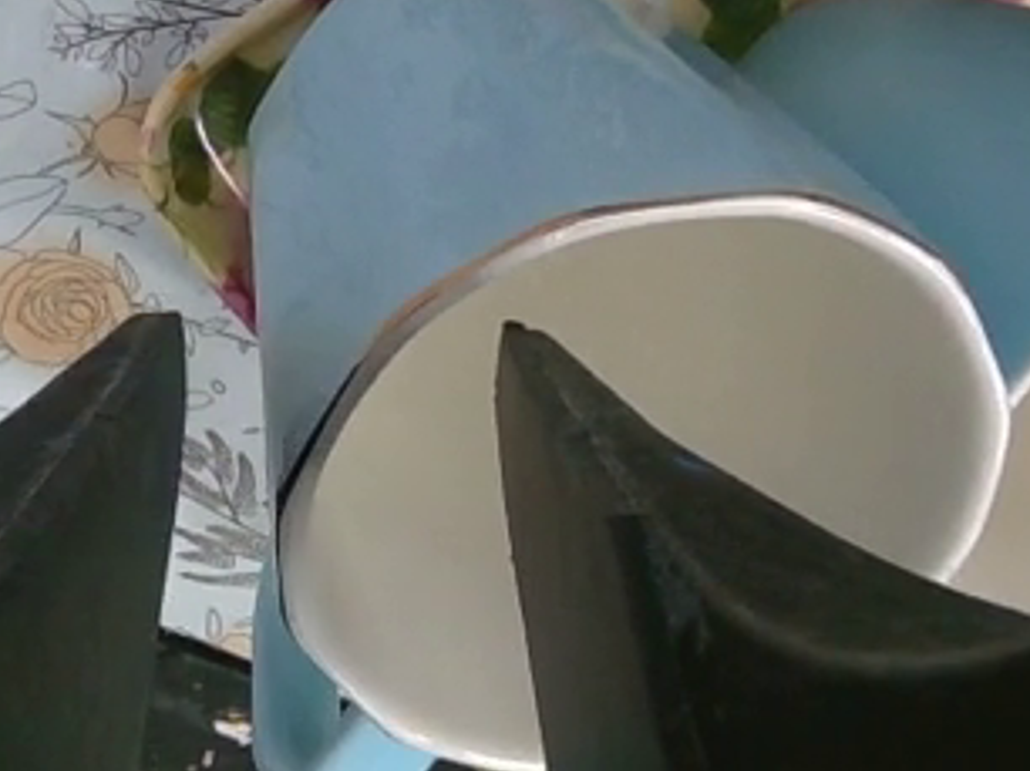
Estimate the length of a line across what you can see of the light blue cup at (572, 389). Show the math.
Real span ≈ 8.0 cm
Edge pixels: (268, 391), (1002, 387)
Span in the image = √((1002 - 268)² + (391 - 387)²) = 734 px
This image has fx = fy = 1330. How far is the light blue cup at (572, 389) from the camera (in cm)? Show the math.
Depth = focal length × real span / span in the image = 1330 × 8.0 / 734 = 14.5 cm
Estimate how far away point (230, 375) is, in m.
0.268
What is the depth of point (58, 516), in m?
0.089
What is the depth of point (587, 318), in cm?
19.0
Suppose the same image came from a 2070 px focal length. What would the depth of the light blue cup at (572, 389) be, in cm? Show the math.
Depth = focal length × real span / span in the image = 2070 × 8.0 / 734 = 22.6 cm
